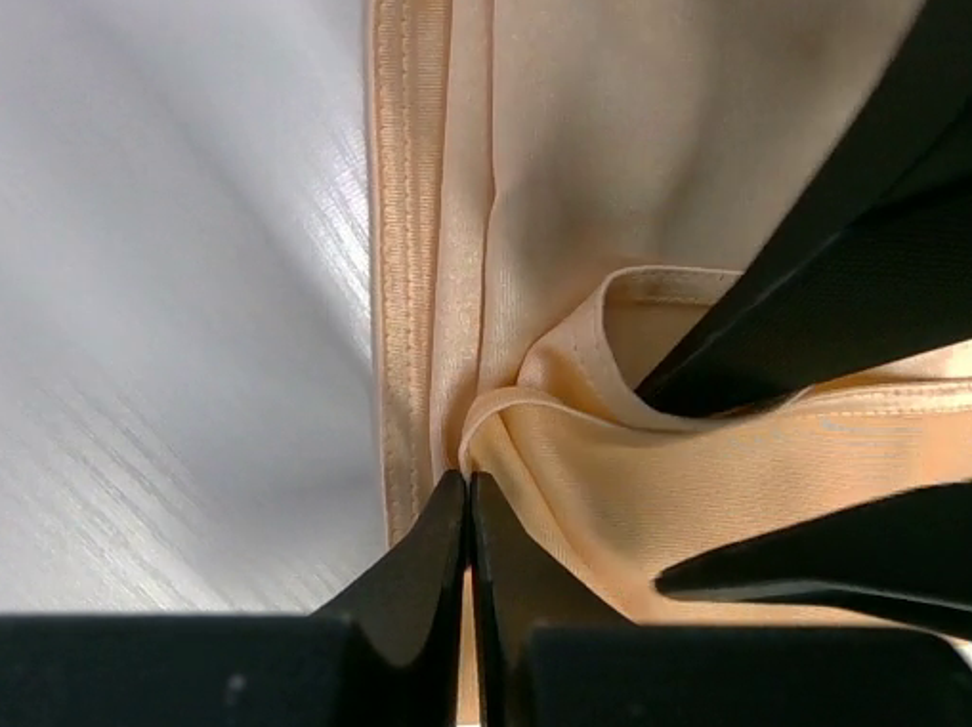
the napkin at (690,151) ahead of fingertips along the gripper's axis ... 5.1 cm
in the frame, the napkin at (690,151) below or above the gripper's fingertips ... above
